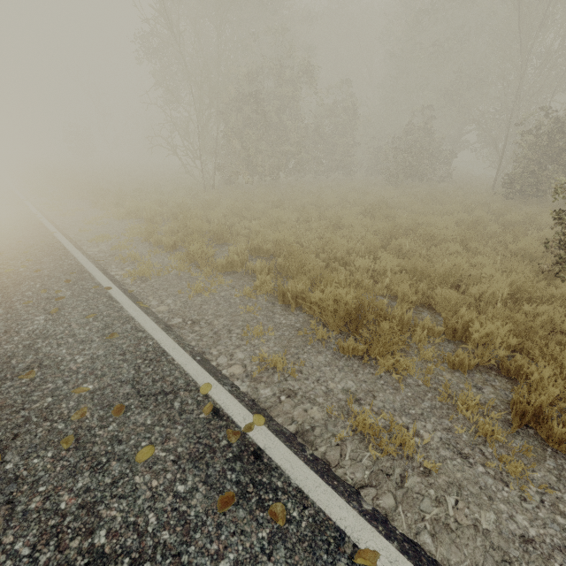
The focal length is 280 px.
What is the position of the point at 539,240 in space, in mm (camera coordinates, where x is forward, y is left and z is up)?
(7078, -6426, 1051)

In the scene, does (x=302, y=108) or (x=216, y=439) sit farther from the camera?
(x=302, y=108)

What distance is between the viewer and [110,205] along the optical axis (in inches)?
466

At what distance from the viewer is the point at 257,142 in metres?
15.0

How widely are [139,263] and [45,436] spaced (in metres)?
4.65

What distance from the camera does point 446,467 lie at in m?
2.39

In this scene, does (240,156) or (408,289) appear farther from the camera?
(240,156)

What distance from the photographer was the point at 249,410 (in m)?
2.72

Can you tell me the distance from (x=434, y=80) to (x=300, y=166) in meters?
16.7

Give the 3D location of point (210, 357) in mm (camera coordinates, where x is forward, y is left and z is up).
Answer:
(3555, 905, -939)

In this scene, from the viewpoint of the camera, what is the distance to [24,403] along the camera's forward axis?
8.70ft

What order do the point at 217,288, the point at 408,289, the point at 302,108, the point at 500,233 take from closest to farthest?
the point at 408,289, the point at 217,288, the point at 500,233, the point at 302,108

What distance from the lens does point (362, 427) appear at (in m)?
2.64

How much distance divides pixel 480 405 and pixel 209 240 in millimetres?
7126

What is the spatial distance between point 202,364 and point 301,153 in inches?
632

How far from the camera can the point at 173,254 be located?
7.02m

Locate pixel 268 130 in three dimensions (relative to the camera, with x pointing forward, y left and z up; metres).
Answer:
(15.91, 0.82, 8.58)

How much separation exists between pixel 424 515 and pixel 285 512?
3.37 ft

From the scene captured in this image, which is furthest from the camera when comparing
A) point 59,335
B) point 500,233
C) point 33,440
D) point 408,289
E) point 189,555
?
point 500,233

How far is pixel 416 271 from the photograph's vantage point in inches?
215

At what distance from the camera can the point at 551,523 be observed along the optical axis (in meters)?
2.04

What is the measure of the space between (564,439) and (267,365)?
2.86 metres
